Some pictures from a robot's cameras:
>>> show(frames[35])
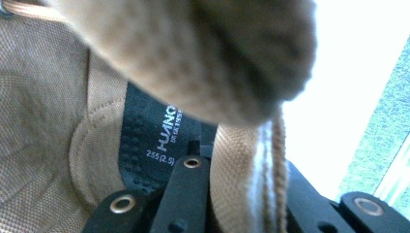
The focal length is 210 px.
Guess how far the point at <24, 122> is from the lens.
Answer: Maybe 64 millimetres.
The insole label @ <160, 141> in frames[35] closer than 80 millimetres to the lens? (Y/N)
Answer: N
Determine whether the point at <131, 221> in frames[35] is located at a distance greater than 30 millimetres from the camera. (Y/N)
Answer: Y
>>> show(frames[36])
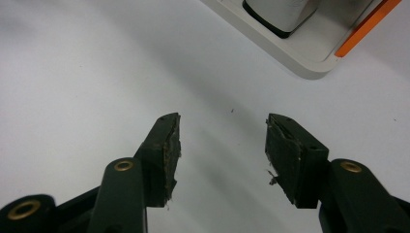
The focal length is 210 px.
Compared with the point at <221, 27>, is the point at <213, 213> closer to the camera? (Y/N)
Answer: Y
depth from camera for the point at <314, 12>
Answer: Around 192 millimetres.
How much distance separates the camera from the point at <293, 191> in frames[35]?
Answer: Roughly 61 millimetres from the viewpoint.
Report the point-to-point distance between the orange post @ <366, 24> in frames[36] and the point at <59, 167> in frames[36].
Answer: Roughly 240 millimetres.
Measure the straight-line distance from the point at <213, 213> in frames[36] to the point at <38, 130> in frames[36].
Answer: Around 131 millimetres.
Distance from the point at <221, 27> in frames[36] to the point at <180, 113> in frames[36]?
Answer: 88 millimetres
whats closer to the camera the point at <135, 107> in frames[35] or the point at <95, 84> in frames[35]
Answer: The point at <95, 84> in frames[35].
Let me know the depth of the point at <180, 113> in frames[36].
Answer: The depth is 157 millimetres.
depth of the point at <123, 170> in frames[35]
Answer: Roughly 149 millimetres from the viewpoint.
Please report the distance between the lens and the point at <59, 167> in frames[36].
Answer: Approximately 137 millimetres.
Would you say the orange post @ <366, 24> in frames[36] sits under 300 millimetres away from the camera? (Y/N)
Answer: Y
